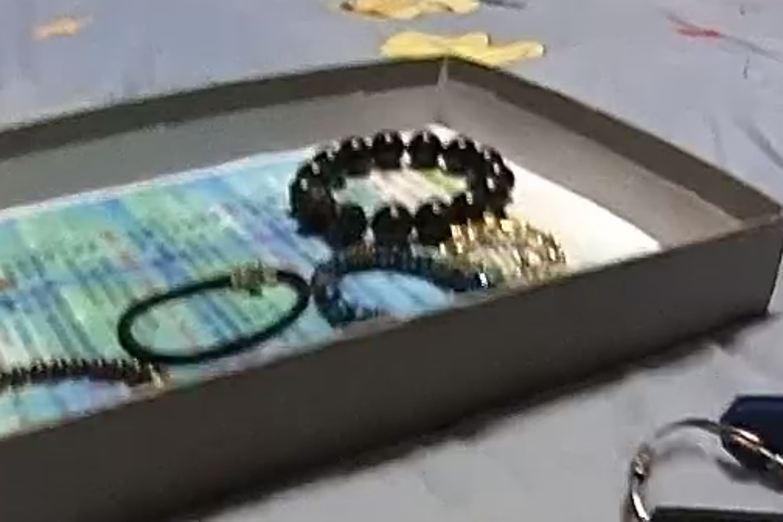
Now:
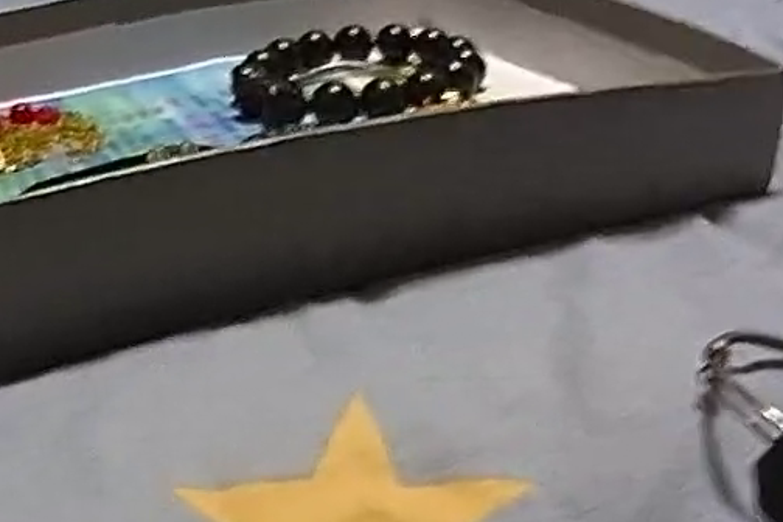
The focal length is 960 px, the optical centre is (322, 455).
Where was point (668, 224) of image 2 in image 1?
[690, 352]
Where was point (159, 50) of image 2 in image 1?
[202, 151]
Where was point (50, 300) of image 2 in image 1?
[220, 456]
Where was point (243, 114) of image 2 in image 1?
[301, 227]
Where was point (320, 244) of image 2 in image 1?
[431, 397]
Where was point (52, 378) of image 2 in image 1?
out of view
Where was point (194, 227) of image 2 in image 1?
[339, 391]
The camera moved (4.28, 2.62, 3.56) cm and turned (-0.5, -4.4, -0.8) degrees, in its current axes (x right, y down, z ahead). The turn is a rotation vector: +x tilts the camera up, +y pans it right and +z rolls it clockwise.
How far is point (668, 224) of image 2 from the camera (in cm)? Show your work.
In image 1: (690, 352)
Lens distortion: too large to triangulate
Depth ≈ 21.3 cm
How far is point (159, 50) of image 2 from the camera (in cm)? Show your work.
In image 1: (202, 151)
Lens distortion: too large to triangulate
Depth ≈ 32.7 cm
